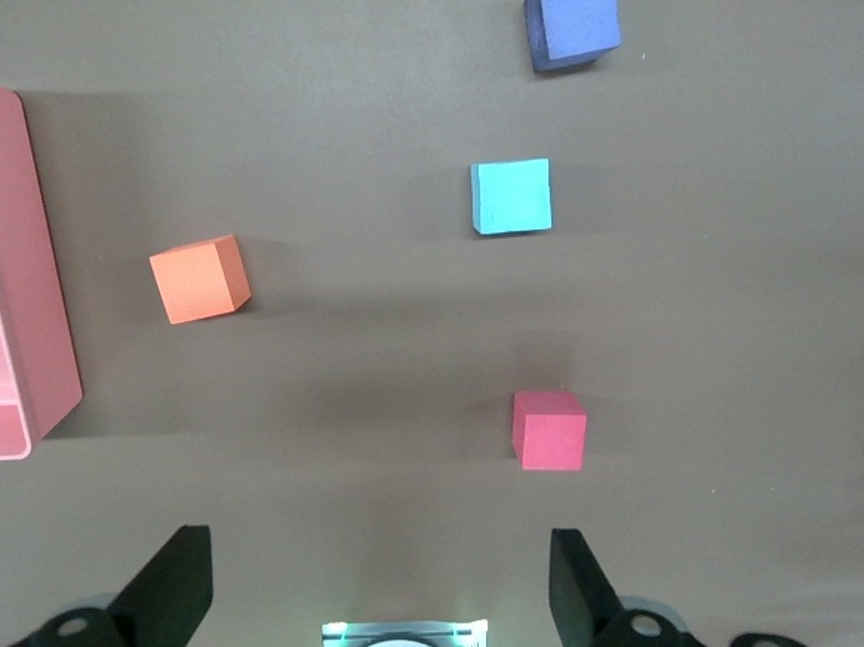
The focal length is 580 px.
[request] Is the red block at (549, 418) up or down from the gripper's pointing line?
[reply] Down.
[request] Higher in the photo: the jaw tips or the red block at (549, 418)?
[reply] The red block at (549, 418).
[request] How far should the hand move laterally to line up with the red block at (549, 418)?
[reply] 13.3 cm to the right.
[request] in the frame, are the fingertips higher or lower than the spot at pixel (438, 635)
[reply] Higher.
